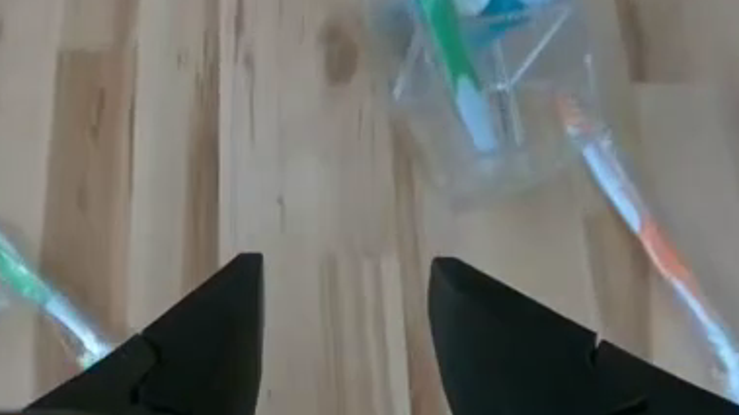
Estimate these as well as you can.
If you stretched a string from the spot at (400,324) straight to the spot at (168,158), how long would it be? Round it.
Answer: 14 centimeters
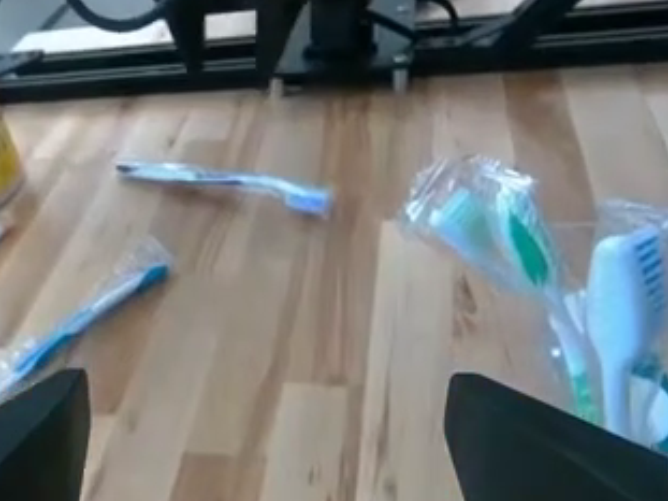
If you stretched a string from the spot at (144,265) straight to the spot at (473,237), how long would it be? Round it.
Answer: 29 centimeters
